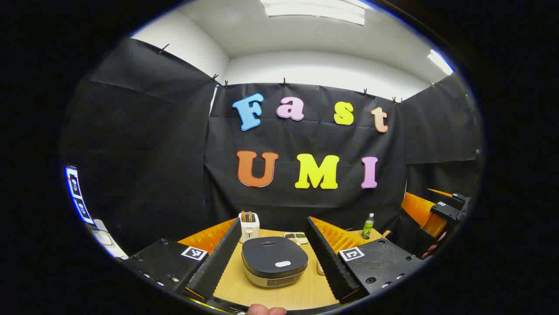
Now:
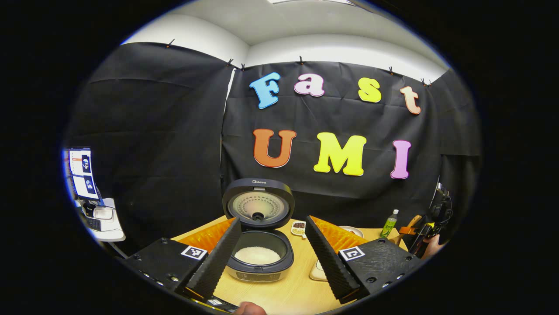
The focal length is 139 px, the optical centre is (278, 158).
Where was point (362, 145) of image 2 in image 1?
[336, 163]
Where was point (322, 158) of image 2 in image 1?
[302, 176]
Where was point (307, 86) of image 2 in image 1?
[289, 110]
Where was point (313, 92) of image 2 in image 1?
[294, 116]
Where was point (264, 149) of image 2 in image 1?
[248, 170]
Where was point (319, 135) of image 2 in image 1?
[298, 157]
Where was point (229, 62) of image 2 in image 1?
[214, 78]
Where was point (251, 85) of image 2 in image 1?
[234, 105]
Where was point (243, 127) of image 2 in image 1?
[226, 148]
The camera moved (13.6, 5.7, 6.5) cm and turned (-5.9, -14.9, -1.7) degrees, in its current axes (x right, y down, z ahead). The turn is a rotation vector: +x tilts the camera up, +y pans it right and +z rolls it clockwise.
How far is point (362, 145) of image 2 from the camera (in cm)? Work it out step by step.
In image 1: (336, 163)
Lens distortion: too large to triangulate
Estimated depth ≈ 76.7 cm
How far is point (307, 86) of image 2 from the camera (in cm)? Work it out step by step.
In image 1: (289, 110)
Lens distortion: too large to triangulate
Estimated depth ≈ 85.0 cm
